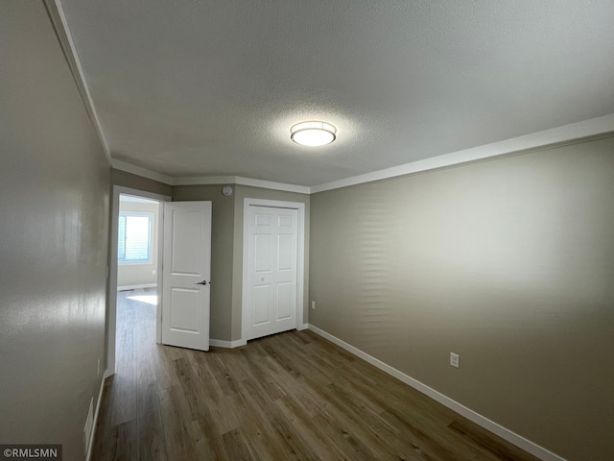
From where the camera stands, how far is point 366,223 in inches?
125

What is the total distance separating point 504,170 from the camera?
2031mm

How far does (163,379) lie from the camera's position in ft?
8.49

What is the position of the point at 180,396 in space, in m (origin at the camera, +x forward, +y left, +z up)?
(2.34, 1.21, -1.59)

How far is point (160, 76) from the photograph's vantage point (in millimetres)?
1269

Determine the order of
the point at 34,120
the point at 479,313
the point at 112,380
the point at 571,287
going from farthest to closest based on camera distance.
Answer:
1. the point at 112,380
2. the point at 479,313
3. the point at 571,287
4. the point at 34,120

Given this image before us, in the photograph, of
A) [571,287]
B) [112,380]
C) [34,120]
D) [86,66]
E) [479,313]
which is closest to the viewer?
[34,120]

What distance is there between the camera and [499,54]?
109 centimetres

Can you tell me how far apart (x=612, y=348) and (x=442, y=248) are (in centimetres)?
121

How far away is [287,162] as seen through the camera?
275 centimetres

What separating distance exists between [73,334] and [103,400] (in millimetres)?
1625

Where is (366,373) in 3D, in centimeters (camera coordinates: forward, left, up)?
(285, -69, -166)

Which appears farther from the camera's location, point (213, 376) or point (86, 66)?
point (213, 376)

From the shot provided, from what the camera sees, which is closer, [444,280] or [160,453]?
[160,453]

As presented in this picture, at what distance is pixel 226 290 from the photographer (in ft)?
11.2

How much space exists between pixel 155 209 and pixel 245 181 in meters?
4.63

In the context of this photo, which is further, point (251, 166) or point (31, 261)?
point (251, 166)

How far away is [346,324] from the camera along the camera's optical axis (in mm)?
3426

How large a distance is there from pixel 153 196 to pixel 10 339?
9.66 feet

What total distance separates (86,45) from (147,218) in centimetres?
657

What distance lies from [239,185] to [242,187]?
5 cm

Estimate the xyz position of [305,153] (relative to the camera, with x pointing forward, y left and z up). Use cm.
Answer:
(242, 1, 76)

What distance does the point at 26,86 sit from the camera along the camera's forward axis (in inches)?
27.1
